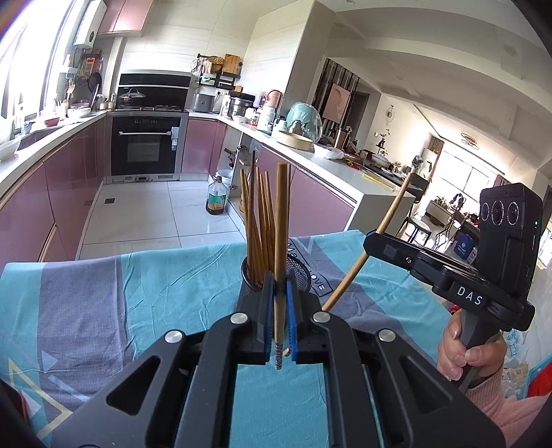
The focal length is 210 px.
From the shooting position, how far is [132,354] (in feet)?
0.567

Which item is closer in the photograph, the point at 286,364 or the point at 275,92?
the point at 286,364

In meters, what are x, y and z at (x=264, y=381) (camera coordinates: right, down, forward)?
(-0.016, 0.194, 0.204)

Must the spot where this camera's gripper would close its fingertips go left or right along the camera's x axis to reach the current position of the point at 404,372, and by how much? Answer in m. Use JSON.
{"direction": "right", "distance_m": 0.040}

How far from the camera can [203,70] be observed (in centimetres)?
193.7

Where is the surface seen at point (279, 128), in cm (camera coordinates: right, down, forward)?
(1.5, -67.9, 143.7)

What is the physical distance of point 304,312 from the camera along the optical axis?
86 mm

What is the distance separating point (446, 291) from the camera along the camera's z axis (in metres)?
0.096

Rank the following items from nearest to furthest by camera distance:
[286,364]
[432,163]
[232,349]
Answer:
[232,349] < [286,364] < [432,163]

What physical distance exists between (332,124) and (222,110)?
7.188 ft

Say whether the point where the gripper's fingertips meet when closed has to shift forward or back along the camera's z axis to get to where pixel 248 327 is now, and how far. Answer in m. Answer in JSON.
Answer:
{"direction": "back", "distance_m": 0.055}

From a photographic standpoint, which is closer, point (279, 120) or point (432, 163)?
point (279, 120)

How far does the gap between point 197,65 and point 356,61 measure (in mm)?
2457

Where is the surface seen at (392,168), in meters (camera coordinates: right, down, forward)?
(1.381, -0.646, 2.235)

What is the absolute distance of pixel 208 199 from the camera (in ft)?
5.759

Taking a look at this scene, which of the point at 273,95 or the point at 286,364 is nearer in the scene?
the point at 286,364

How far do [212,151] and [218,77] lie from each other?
1001mm

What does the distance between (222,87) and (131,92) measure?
1126 millimetres

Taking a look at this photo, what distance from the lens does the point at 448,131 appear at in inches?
150.51

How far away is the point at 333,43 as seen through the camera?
210.6 cm

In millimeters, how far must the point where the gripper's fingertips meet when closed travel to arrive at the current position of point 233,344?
67

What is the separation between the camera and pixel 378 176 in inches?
44.51

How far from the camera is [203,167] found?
7.369 feet

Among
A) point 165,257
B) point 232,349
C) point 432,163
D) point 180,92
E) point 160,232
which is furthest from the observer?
point 432,163

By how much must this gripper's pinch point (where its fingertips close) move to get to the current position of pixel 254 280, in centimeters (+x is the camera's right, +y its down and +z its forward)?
(-2.8, 3.7, 12.2)

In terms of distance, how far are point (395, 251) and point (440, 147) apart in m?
6.732

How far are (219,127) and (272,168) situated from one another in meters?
1.134
